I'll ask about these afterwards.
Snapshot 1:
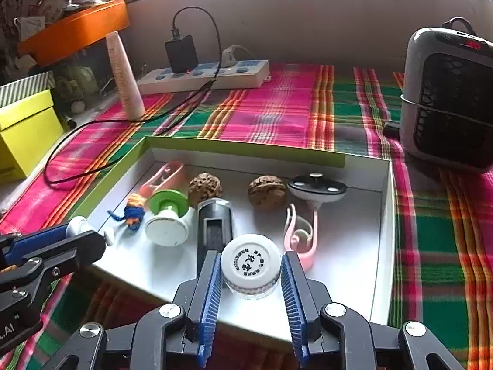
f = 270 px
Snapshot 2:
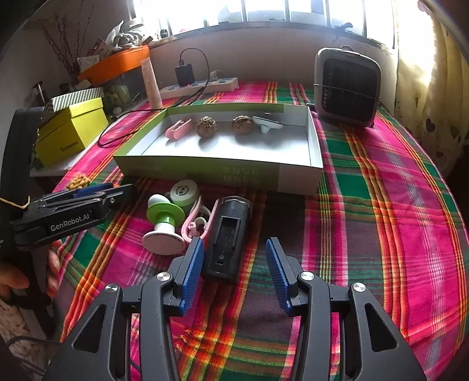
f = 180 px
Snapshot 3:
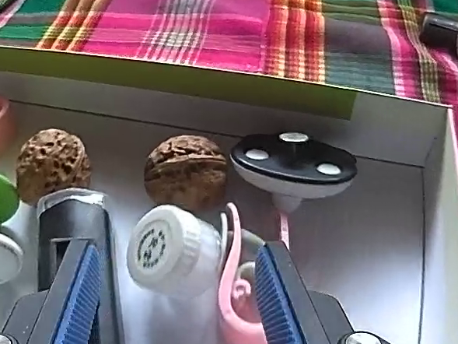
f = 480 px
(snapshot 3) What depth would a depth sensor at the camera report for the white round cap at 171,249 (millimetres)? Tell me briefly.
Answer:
Maybe 140 mm.
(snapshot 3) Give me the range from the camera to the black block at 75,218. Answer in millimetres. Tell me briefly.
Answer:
Roughly 155 mm from the viewpoint.
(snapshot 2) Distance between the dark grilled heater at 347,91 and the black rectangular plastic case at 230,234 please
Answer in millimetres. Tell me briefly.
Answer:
My estimate is 281 mm.
